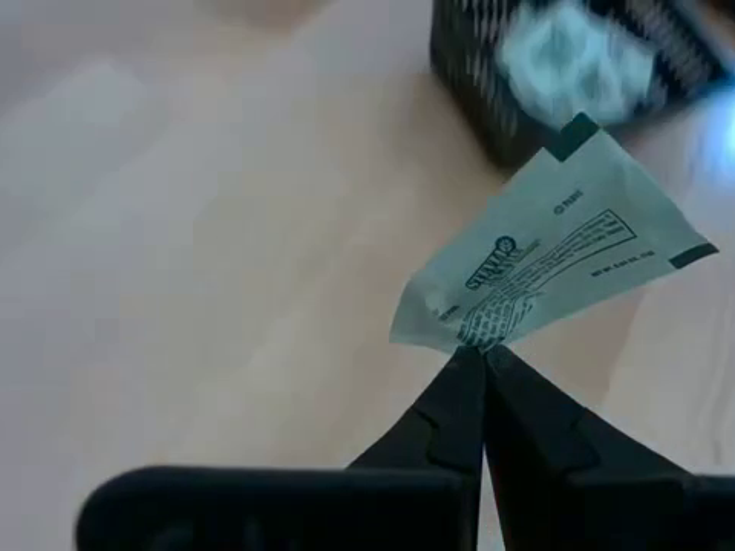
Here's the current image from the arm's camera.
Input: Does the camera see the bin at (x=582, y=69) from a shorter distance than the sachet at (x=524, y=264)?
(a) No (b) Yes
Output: a
